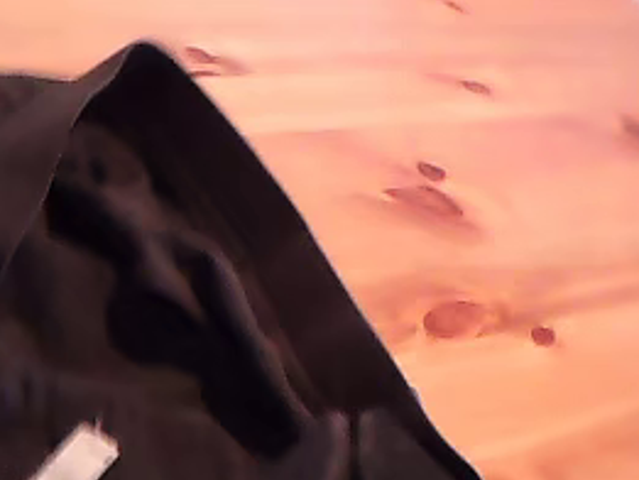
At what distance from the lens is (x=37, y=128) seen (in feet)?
1.277

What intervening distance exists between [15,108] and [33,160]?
0.129 ft

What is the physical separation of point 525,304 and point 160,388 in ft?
0.622

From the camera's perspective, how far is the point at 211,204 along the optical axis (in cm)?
43.5

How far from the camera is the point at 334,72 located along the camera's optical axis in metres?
0.593

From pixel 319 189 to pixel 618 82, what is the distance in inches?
11.39

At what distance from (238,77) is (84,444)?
0.863ft

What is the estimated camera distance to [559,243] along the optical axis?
1.763 ft

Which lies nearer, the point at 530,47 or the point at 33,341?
the point at 33,341

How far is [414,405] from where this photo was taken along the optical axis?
369 millimetres

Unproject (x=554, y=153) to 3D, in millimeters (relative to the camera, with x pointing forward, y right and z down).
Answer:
(607, 129, -48)

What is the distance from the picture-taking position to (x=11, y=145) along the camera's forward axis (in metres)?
0.385

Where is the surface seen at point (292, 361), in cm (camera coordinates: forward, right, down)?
(39.0, -0.9, 4.3)

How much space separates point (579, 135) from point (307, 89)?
0.552 feet

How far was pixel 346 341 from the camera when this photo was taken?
387 mm

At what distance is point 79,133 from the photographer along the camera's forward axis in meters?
0.439

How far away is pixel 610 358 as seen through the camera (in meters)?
0.480

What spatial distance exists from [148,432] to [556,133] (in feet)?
1.161

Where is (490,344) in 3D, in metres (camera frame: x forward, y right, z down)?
(0.460, 0.071, 0.043)
